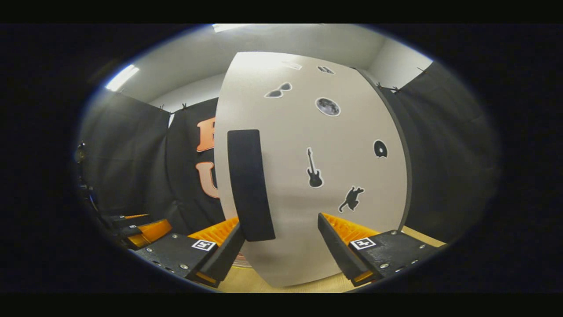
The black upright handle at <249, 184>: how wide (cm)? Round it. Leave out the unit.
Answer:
3
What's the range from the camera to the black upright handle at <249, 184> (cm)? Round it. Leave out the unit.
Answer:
13
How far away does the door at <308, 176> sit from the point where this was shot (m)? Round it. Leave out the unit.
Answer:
0.18
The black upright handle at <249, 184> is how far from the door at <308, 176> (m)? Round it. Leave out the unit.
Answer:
0.08
